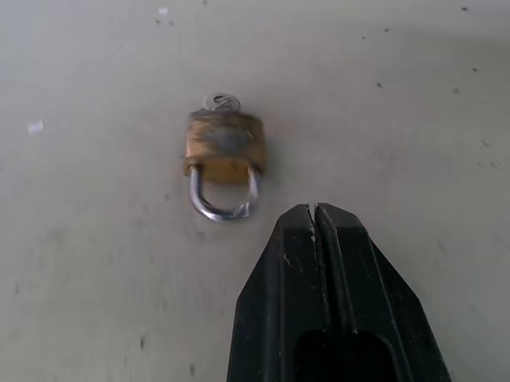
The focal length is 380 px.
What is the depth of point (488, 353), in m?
0.083
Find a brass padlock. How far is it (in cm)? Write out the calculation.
Location: (226, 143)
Opposite edges: (185, 156), (265, 156)
Size in the image = 265 − 185 = 80 px
True size ≈ 2.3 cm
Distance = focal length × true size ÷ size in the image = 380 × 2.3 ÷ 80 = 10.9 cm
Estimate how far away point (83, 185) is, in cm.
11.0
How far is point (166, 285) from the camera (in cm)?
9.1
